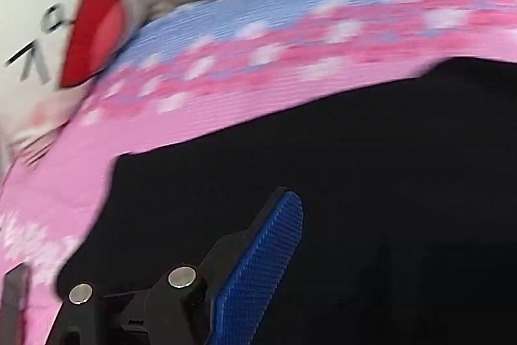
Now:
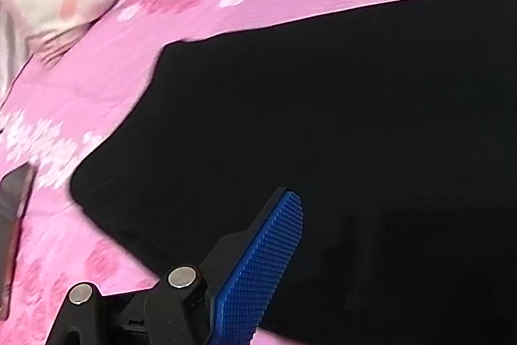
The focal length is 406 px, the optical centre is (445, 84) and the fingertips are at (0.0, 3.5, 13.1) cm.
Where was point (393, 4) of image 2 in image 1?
[297, 107]
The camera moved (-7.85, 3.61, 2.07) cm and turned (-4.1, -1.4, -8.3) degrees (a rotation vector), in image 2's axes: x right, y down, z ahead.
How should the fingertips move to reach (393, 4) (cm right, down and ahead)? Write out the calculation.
In image 1: (297, 107)
Lens distortion: too large to triangulate
Depth ≈ 29.0 cm
Right of the camera = (x - centre x) · depth / focal length = (393 - 445) · 29.0 / 406 = -3.7 cm
Down from the camera = (y - centre y) · depth / focal length = (4 - 84) · 29.0 / 406 = -5.7 cm
Offset = (right, down, depth) - fingertips = (-3.7, -5.7, 29.0) - (0.0, 3.5, 13.1) = (-3.7, -9.2, 15.9) cm
Between the fingers? no
